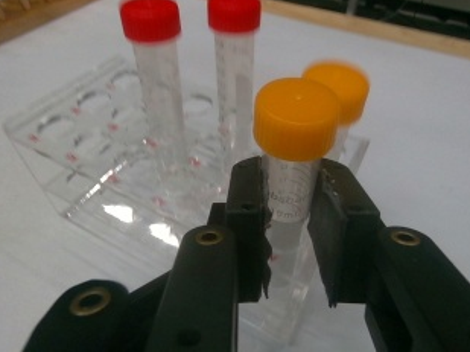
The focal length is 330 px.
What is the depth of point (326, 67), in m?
0.10
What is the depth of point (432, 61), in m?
0.35
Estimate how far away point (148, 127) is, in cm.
15.6
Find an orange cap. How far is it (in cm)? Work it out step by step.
Pixel: (297, 104)
Edge pixels: (254, 119), (336, 119)
Span in the image = 336 - 254 = 82 px
Physical span ≈ 1.6 cm
Depth = focal length · physical span / span in the image = 330 · 1.6 / 82 = 6.4 cm
